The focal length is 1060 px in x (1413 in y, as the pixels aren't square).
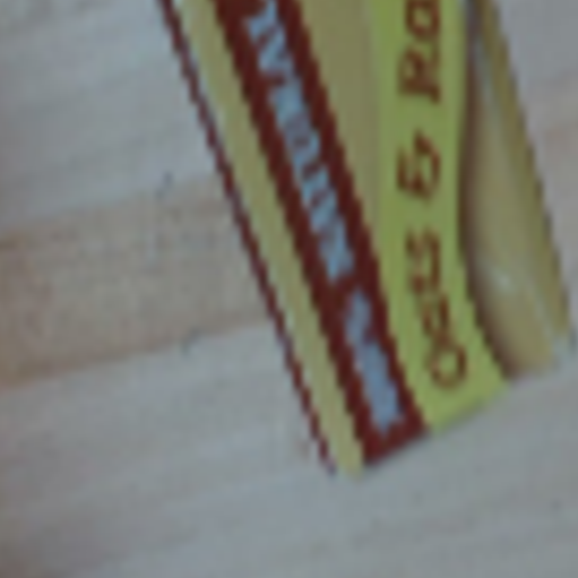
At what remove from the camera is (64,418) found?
28.9cm

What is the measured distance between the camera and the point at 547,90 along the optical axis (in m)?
0.257

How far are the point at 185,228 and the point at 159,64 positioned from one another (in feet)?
0.110

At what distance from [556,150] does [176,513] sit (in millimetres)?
128

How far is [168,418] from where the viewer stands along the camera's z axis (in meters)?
0.290

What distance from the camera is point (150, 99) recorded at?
0.252m

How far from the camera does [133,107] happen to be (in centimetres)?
25.3

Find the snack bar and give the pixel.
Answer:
(340, 81)

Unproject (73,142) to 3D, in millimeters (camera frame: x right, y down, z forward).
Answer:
(-52, -27, 256)

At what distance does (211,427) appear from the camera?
291mm

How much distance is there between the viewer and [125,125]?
0.255m

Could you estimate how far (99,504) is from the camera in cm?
30.0

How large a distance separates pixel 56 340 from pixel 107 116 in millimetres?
51

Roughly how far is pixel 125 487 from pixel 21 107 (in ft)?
0.291

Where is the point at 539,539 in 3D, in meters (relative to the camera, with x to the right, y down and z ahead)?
(0.072, 0.054, 0.312)
